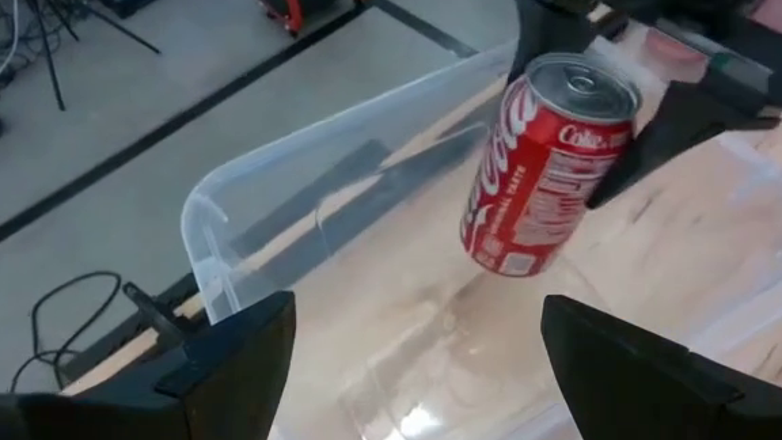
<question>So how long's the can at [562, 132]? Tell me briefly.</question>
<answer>0.120 meters or so.</answer>
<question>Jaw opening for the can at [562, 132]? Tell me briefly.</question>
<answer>My estimate is 0.057 meters.</answer>
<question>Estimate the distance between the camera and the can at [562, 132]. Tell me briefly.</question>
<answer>The depth is 0.193 meters.</answer>
